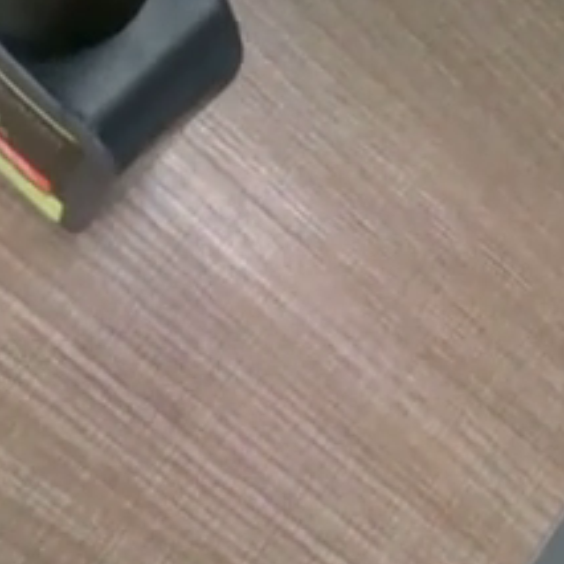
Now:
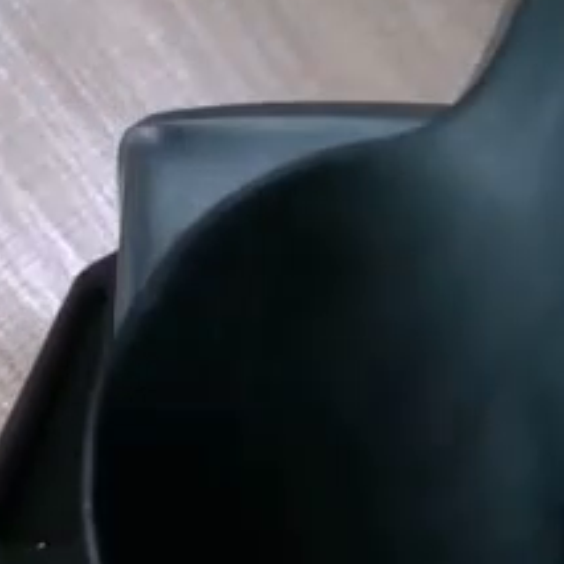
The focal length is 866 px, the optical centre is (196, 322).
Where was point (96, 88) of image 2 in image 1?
out of view
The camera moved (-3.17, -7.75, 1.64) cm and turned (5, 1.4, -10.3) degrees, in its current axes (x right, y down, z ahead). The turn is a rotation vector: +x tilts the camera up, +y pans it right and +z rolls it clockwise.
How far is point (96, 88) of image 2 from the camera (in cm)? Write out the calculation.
Same point in image 1: out of view, so can't triangulate
Estimated depth ≈ 21.6 cm
